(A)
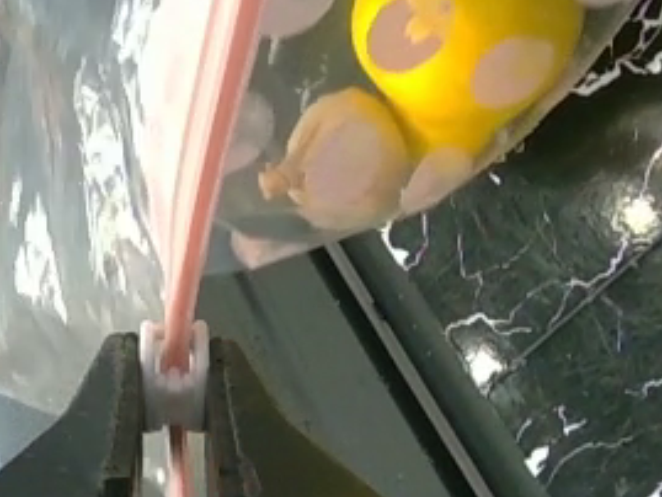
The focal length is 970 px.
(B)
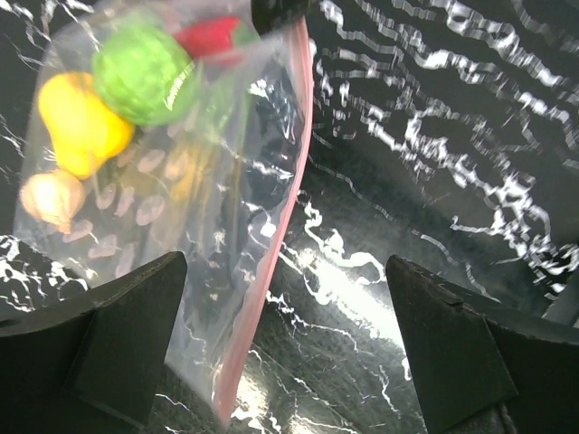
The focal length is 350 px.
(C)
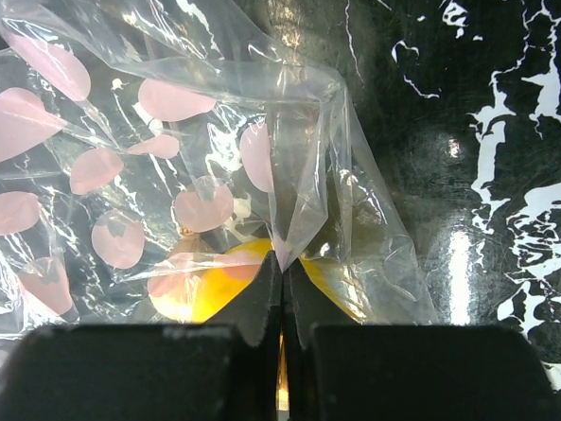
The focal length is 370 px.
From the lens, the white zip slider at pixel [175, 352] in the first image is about 13.3 cm away.
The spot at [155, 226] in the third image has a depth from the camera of 18.9 cm.
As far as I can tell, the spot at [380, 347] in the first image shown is 44.2 cm from the camera.
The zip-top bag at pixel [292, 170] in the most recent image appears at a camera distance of 15.7 cm.
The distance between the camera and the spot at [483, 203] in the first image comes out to 38.8 cm.
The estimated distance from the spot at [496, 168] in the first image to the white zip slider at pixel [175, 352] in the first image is 26.7 cm.
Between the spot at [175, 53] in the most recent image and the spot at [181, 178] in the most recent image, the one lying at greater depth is the spot at [181, 178] in the most recent image.
